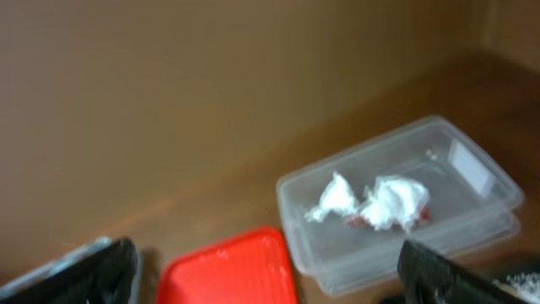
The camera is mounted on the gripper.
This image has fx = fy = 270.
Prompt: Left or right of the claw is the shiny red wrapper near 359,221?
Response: Right, no doubt.

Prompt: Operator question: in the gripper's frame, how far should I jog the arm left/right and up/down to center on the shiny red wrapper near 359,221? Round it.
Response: Shift 16 cm right and 25 cm down.

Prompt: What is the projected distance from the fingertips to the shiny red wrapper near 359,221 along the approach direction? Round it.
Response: The shiny red wrapper near 359,221: 32 cm.

